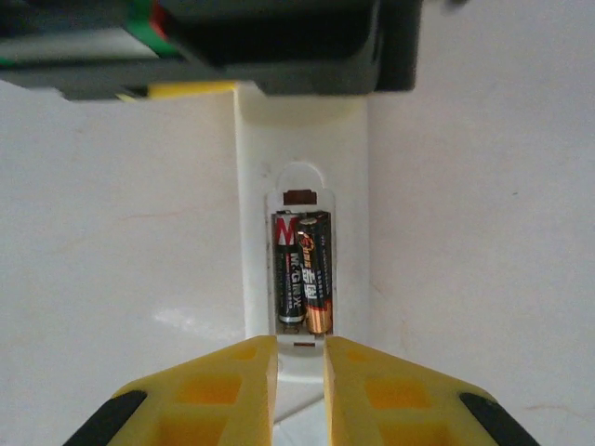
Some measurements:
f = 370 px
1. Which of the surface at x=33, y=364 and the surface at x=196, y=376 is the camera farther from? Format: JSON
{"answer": "surface at x=33, y=364"}
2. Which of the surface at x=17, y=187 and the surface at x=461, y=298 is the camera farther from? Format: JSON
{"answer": "surface at x=17, y=187"}
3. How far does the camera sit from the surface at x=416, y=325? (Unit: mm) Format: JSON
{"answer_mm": 151}
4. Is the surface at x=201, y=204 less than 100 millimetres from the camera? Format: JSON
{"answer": false}
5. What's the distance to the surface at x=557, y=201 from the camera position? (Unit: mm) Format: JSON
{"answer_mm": 137}
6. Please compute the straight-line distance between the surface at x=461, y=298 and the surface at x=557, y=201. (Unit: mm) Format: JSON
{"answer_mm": 51}
